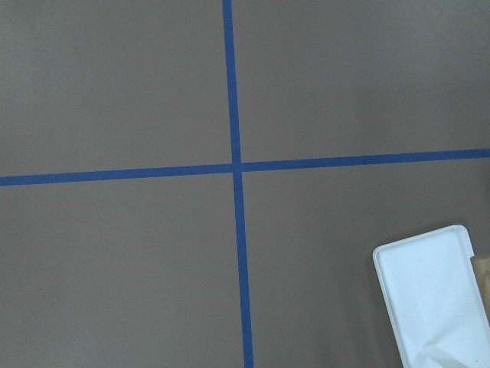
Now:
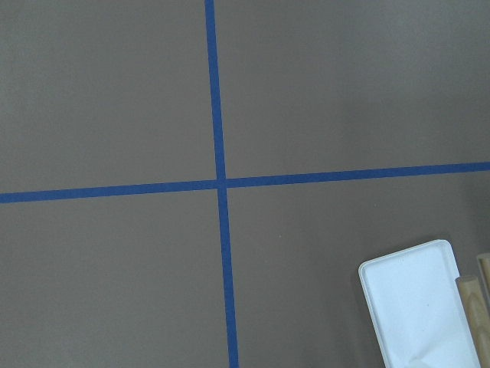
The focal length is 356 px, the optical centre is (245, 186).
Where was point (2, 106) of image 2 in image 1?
[28, 92]
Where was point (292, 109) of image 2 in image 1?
[308, 94]
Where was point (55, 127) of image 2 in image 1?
[77, 112]
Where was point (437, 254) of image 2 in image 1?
[453, 240]
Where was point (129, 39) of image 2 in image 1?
[147, 27]
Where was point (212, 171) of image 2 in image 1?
[228, 155]
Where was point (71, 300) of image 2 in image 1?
[92, 279]
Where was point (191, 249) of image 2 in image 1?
[207, 231]
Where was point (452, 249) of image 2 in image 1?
[469, 235]
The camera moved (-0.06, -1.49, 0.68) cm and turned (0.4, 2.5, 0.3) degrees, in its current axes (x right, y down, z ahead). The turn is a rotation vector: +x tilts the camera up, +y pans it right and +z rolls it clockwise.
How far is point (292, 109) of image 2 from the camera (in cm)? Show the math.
In image 1: (308, 94)
Lens distortion: small
Without the rotation = (308, 94) rotated by (-0.4, -2.5, -0.3) degrees = (292, 97)
Shift in y = 97 − 109 = -12 px
Pixels from centre = 97 − 186 = -89 px
Depth = (focal length × move down − pixels from centre × move ahead) / shift = (356 × (-1.49) − (-89) × 0.68) / (-12) = (-530.44 − (-60.52)) / (-12) = -469.92 / (-12) = 39.2 cm
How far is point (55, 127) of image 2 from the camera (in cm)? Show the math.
In image 1: (77, 112)
Lens distortion: small
Without the rotation = (77, 112) rotated by (-0.4, -2.5, -0.3) degrees = (57, 114)
Shift in y = 114 − 127 = -13 px
Pixels from centre = 114 − 186 = -72 px
Depth = (focal length × move down − pixels from centre × move ahead) / shift = (356 × (-1.49) − (-72) × 0.68) / (-13) = (-530.44 − (-48.96)) / (-13) = -481.48 / (-13) = 37.0 cm
